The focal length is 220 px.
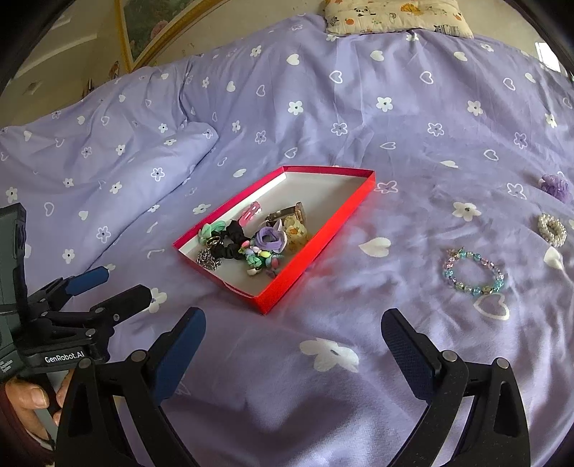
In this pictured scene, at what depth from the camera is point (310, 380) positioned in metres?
0.109

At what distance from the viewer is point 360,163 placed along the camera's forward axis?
41.8cm

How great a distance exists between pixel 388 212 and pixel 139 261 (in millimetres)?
430

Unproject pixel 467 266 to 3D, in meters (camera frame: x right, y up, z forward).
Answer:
(0.174, -0.019, 0.167)

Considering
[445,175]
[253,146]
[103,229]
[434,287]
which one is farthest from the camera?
[253,146]

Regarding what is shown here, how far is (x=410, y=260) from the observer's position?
0.653 ft

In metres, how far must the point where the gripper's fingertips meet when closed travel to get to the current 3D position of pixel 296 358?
0.033

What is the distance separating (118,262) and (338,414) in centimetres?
48.6

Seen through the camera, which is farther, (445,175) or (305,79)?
(305,79)

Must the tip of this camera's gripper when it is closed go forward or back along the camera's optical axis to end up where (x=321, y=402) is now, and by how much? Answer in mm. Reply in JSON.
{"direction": "back", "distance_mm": 32}

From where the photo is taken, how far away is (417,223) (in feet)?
0.788

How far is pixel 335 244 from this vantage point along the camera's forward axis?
0.253m

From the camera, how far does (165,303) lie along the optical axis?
0.240 m

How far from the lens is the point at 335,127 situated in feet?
1.636

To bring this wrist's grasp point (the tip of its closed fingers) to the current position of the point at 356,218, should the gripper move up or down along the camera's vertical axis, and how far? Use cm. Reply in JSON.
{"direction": "up", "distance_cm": 7.3}

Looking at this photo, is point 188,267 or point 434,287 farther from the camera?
point 188,267

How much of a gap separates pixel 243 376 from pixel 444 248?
224 mm

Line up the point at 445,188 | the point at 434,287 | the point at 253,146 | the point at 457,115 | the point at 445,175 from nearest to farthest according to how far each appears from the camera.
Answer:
the point at 434,287, the point at 445,188, the point at 445,175, the point at 457,115, the point at 253,146

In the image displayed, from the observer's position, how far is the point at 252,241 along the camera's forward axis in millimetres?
271

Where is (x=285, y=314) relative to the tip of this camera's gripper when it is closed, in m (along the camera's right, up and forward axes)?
(-0.007, -0.025, 0.063)

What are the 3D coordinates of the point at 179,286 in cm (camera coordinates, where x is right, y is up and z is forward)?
(-14.9, -5.3, 26.3)

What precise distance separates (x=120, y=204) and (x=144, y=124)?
0.436 m

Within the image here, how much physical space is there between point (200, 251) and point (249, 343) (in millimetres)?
198

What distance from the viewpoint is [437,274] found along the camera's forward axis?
0.175 m

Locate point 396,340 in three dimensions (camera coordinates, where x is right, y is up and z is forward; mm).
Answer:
(48, -43, 87)

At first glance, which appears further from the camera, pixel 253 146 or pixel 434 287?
pixel 253 146

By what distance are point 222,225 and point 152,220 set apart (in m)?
0.301
